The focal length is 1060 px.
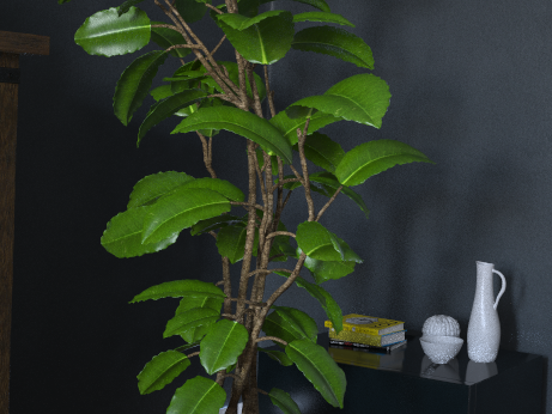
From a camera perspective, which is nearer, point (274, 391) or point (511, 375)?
point (274, 391)

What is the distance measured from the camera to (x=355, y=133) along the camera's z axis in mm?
3372

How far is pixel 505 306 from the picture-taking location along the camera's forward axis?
3.08 meters

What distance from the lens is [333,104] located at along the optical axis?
1.81m

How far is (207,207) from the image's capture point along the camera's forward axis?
2119 millimetres

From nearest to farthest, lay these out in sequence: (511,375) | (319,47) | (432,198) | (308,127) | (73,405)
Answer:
(308,127)
(319,47)
(511,375)
(73,405)
(432,198)

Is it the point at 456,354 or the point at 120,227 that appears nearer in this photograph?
the point at 120,227

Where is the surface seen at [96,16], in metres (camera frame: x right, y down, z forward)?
(-0.41, -0.44, 2.47)

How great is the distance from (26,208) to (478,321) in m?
1.21

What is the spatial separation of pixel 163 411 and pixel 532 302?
1.16m

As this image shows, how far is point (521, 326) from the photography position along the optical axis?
120 inches

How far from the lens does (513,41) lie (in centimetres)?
302

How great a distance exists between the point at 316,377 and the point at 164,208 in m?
0.45

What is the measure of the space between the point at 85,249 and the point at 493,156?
1188 mm

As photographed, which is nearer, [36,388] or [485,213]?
[36,388]

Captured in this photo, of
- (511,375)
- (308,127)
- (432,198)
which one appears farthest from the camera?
(432,198)

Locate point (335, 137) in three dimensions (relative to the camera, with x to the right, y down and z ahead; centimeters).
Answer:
(19, -23, 342)

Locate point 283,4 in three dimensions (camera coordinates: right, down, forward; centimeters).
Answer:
(2, -67, 352)

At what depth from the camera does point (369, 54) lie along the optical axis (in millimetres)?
2334

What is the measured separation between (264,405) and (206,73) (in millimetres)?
1053

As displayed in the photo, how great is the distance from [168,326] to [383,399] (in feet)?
2.44

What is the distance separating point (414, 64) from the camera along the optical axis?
3.23 m

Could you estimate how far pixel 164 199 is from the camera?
215 cm
